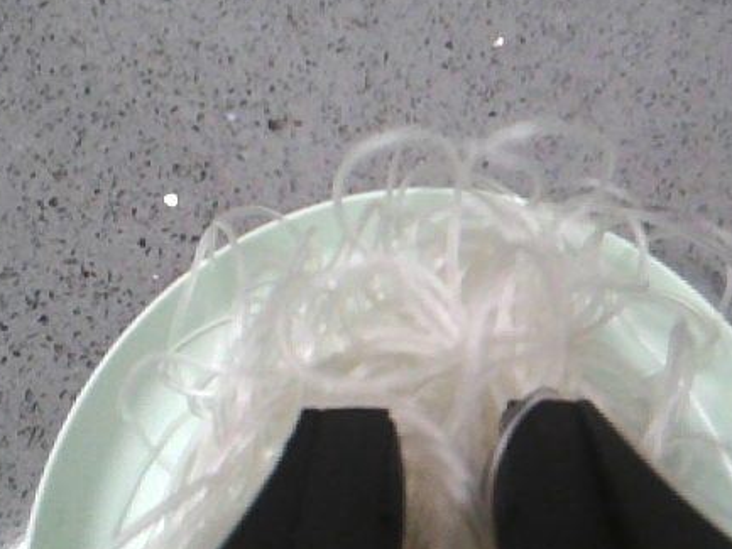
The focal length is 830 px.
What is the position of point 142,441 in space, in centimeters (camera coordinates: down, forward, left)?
(4.1, 21.3, 5.5)

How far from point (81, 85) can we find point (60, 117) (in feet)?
0.044

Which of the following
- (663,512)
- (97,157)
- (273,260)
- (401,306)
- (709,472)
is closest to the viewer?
(663,512)

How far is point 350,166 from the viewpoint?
10.12 inches

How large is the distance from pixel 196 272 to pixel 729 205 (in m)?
0.157

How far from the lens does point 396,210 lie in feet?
0.728

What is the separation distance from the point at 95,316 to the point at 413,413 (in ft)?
0.439

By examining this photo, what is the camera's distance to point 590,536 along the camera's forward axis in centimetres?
8.4

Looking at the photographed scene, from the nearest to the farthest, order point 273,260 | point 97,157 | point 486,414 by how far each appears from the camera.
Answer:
point 486,414
point 273,260
point 97,157

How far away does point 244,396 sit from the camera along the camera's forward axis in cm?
17.4

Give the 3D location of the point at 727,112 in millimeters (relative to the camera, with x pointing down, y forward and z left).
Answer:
(-52, 259, -116)

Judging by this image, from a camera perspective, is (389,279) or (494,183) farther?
(494,183)

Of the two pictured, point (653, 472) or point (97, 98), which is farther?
point (97, 98)

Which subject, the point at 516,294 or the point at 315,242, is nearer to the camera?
the point at 516,294

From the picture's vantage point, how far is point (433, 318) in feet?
0.523

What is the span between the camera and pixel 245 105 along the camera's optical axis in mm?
270

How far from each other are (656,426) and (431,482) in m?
0.103

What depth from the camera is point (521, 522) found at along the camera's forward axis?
0.088 meters

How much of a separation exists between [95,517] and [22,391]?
49 mm

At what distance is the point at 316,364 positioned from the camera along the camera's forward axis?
162mm

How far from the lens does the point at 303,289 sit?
17.9 cm

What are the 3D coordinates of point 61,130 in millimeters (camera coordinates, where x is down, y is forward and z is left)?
(-45, 270, 95)

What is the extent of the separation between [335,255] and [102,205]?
8.0 centimetres
